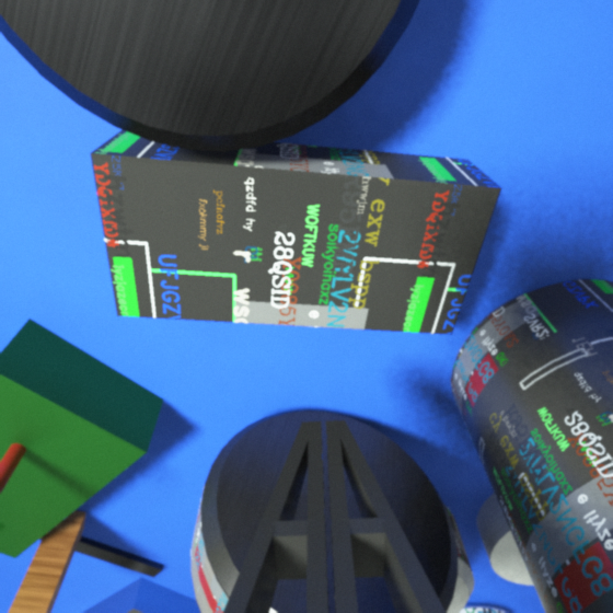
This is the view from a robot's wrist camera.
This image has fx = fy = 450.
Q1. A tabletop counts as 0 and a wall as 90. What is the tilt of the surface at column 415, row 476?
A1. Roughly 90 degrees.

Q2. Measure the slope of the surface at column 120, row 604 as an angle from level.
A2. Roughly 90 degrees.

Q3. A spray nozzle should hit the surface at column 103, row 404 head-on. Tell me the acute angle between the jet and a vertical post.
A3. Roughly 90 degrees.

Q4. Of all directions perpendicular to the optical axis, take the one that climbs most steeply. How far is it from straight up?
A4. Roughly 56 degrees.

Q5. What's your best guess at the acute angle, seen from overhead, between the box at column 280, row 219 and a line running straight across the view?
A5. Roughly 5 degrees.

